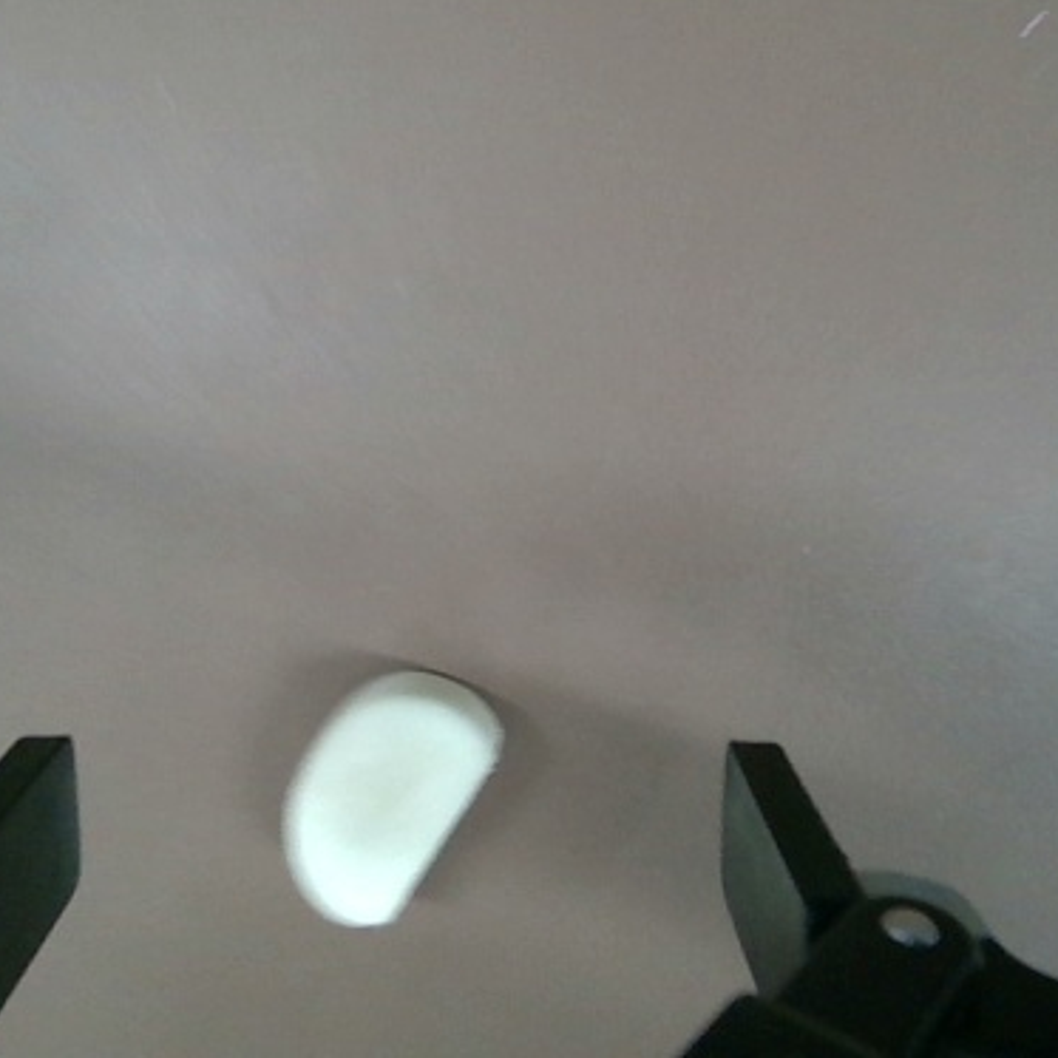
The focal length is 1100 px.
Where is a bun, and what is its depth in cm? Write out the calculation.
Pixel: (392, 795)
Edge pixels: (308, 903), (452, 679)
Apparent span = sqrt((452 - 308)**2 + (903 - 679)**2) = 266 px
Physical span ~ 6.7 cm
Distance from the camera = focal length * physical span / apparent span = 1100 * 6.7 / 266 = 27.7 cm
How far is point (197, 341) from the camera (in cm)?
31.3
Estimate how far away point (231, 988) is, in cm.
31.3
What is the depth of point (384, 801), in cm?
28.0
